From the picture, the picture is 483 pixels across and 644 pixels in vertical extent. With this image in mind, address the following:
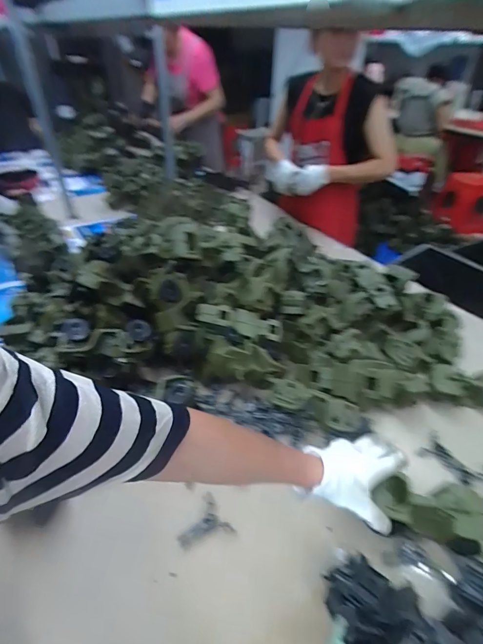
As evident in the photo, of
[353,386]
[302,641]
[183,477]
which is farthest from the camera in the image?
[353,386]

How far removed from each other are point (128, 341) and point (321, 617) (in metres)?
0.53

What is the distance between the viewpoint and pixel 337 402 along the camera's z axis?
665 millimetres

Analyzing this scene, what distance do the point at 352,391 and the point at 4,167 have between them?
2.17 m

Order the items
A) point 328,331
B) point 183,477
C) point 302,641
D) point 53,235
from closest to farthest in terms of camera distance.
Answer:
point 183,477 → point 302,641 → point 328,331 → point 53,235

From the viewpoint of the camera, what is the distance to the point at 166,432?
0.34 m

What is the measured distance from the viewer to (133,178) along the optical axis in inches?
58.98

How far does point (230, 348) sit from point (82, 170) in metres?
1.58

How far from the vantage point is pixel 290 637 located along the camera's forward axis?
0.46m

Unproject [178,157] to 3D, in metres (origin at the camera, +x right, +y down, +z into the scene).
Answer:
(-0.319, -0.831, 1.815)

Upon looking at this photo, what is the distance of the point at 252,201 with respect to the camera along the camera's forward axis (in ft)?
5.52

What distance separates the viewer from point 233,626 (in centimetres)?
47.5

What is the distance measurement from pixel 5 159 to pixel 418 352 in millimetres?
2240

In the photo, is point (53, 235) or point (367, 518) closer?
point (367, 518)

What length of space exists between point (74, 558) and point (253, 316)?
20.26 inches

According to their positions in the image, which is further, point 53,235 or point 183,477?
point 53,235

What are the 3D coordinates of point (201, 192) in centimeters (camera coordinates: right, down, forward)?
(-16.1, -52.2, 145.6)

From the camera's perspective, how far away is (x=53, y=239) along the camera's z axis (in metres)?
1.16

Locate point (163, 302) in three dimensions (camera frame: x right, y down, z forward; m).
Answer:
(-0.157, -0.039, 0.721)

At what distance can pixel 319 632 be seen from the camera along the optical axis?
46.3 centimetres

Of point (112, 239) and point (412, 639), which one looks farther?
point (112, 239)

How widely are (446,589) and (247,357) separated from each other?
0.45m

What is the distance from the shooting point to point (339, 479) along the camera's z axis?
0.47m
